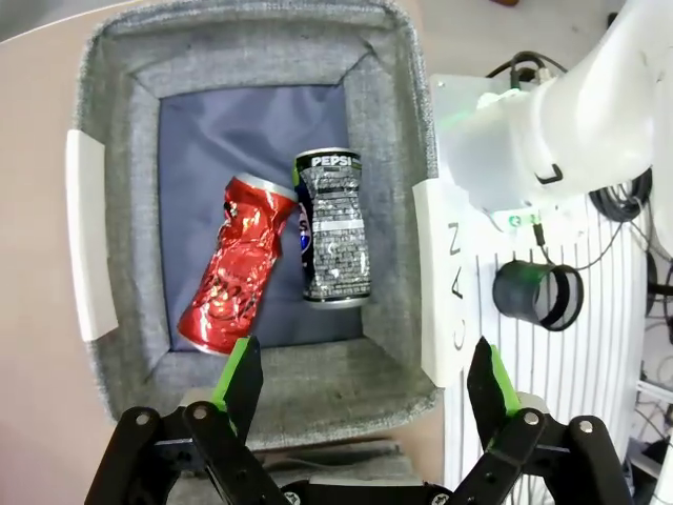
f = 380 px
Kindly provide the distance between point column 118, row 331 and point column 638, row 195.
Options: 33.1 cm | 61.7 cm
61.7 cm
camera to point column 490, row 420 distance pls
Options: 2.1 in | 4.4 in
4.4 in
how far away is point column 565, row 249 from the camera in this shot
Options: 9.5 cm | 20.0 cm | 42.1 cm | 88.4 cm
42.1 cm
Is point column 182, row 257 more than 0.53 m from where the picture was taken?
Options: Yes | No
No
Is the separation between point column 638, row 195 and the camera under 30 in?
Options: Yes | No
Yes
